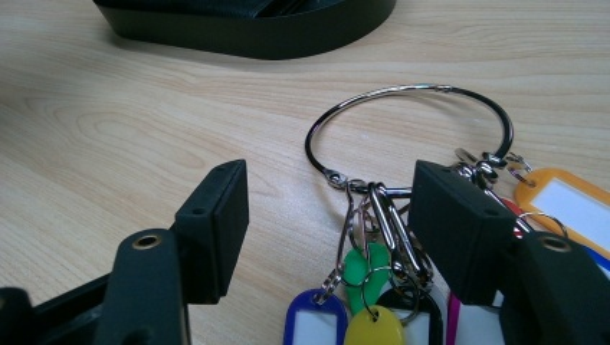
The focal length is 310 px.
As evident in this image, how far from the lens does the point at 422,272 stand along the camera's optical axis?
96mm

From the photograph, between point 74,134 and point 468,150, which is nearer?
point 468,150

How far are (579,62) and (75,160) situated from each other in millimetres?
295

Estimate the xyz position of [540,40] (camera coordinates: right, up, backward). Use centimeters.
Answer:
(13.8, 7.7, -18.2)

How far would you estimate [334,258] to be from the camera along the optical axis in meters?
0.125

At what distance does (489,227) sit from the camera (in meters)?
0.066

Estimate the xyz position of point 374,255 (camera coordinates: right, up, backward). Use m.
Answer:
(0.026, -0.030, -0.114)

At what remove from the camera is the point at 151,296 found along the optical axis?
51mm

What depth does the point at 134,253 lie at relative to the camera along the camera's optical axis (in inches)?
2.38

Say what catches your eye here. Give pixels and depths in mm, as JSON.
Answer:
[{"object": "table", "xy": [108, 108], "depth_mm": 222}]

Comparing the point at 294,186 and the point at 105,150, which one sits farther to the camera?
the point at 105,150

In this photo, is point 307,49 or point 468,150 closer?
point 468,150

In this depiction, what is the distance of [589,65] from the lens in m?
0.164

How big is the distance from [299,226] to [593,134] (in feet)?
0.448

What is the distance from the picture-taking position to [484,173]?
0.341 feet

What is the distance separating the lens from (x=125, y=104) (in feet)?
0.725

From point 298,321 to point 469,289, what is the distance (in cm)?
6.0

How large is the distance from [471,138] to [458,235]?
0.301 feet
